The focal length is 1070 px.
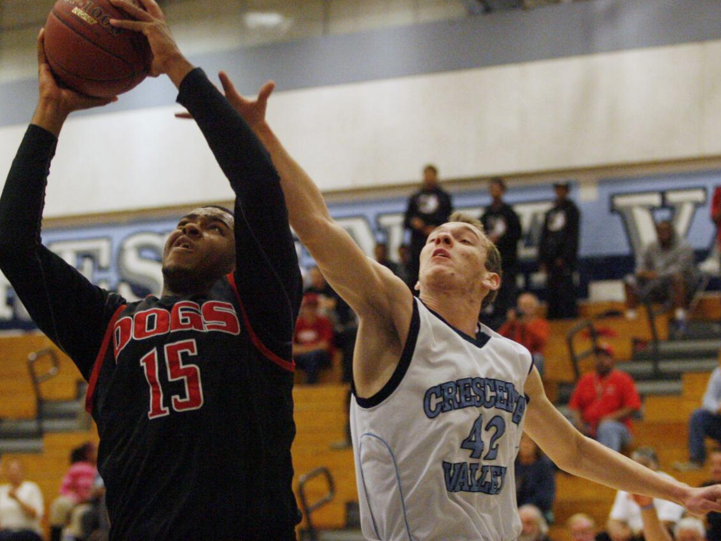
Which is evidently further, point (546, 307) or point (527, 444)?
point (546, 307)

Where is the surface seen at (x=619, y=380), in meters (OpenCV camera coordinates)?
(2.69, 1.14, 11.14)

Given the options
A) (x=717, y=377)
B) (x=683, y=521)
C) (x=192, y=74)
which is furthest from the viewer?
(x=717, y=377)

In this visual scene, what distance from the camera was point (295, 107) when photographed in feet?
56.0

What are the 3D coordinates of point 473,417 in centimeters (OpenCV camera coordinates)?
(40, 52, 381)

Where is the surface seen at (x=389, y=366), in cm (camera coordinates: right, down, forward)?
(11, 35, 386)

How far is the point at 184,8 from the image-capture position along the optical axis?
17963 millimetres

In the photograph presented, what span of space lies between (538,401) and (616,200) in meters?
11.3

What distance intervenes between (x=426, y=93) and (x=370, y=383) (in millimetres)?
12850

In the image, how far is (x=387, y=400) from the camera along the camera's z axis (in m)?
3.81

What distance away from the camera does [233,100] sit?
3331 mm

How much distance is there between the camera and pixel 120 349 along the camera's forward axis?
3.26 metres

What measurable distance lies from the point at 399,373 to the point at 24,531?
8456 mm

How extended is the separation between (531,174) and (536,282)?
1.59 m

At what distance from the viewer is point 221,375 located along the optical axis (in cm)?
316

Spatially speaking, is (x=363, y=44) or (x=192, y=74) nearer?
(x=192, y=74)

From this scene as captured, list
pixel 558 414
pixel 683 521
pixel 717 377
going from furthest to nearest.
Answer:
pixel 717 377, pixel 683 521, pixel 558 414

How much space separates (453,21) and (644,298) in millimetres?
5516

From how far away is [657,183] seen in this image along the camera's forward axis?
15008mm

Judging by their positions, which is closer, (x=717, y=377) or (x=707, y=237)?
(x=717, y=377)

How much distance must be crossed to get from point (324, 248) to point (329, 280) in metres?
0.25

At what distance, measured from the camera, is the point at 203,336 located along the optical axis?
3.22 meters

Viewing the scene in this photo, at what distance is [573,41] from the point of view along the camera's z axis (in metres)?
15.5
